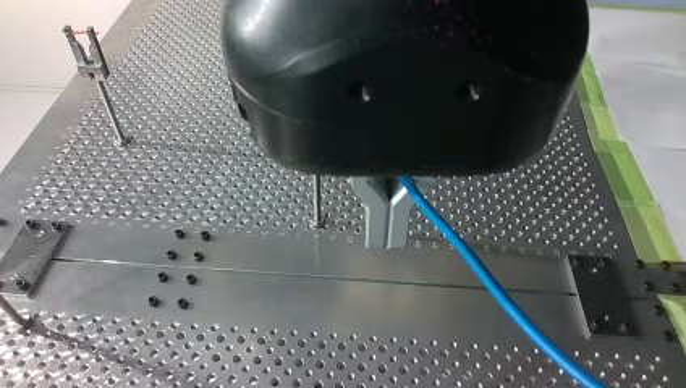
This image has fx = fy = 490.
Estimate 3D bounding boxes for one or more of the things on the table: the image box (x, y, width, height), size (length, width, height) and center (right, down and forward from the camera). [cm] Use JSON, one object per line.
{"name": "metal post", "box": [312, 175, 12, 53], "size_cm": [1.6, 0.9, 6.6], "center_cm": [-2.8, 1.1, 56.9]}

